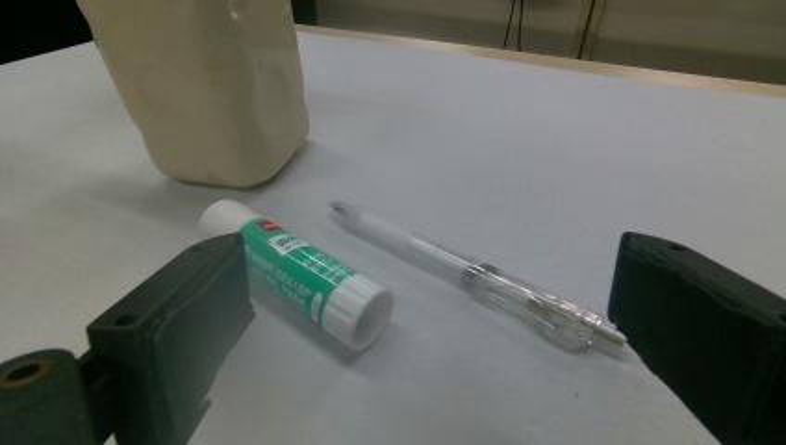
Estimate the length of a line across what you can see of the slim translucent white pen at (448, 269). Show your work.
True size ≈ 14.1 cm
Opposite edges: (335, 217), (621, 350)
Size in pixels = √((621 - 335)² + (350 - 217)²) = 315 px
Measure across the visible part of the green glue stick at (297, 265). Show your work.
True size ≈ 2.2 cm
Opposite edges: (278, 293), (311, 246)
Size in pixels = √((311 - 278)² + (293 - 246)²) = 57 px
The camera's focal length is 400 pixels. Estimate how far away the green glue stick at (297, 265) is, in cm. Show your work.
Depth = focal length × true size / size in pixels = 400 × 2.2 / 57 = 15.4 cm
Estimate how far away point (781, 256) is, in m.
0.18
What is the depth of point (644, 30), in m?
1.24
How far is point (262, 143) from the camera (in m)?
0.22
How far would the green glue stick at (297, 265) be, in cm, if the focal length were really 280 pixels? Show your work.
Depth = focal length × true size / size in pixels = 280 × 2.2 / 57 = 10.8 cm
